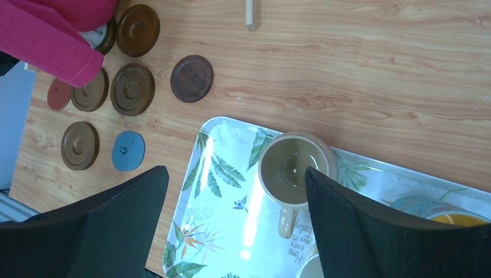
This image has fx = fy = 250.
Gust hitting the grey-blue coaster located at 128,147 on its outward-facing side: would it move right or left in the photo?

right

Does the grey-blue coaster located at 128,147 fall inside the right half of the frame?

no

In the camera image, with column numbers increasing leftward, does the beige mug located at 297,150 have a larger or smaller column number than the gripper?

smaller

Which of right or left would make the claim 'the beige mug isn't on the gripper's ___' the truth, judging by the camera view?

left

